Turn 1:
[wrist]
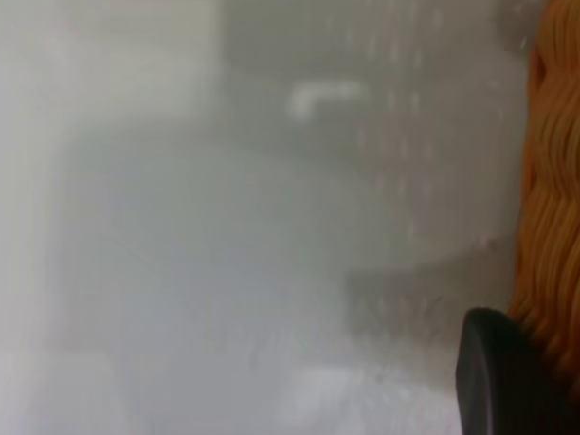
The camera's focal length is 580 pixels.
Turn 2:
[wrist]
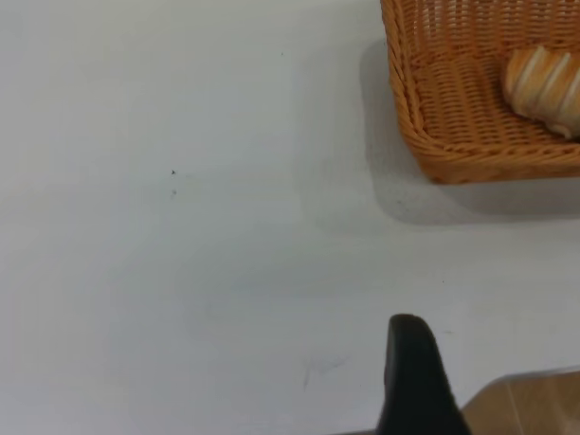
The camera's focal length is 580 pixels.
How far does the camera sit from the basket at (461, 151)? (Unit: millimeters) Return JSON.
{"result_mm": 403}
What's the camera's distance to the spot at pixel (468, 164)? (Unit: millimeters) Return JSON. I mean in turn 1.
{"result_mm": 153}
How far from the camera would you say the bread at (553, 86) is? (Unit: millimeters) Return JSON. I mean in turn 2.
{"result_mm": 469}
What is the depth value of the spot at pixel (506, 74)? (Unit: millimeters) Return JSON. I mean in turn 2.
{"result_mm": 492}
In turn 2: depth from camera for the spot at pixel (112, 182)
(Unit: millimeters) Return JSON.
{"result_mm": 515}
